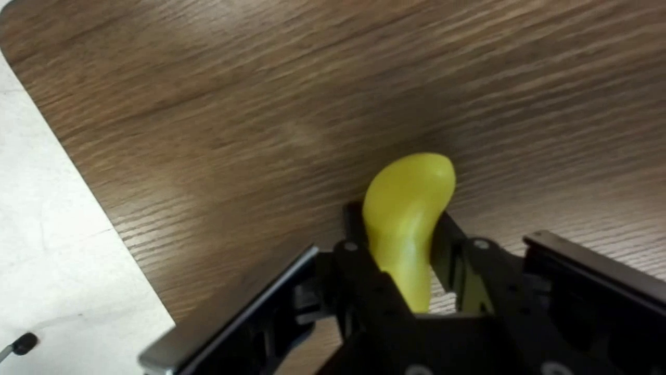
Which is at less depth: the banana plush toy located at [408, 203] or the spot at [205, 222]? The banana plush toy located at [408, 203].
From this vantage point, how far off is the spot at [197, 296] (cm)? Approximately 21.5 cm.
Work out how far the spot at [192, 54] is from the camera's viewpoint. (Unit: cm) Approximately 16.1 cm.
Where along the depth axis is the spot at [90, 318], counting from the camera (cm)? Approximately 119.3 cm.
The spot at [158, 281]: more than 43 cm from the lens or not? No.
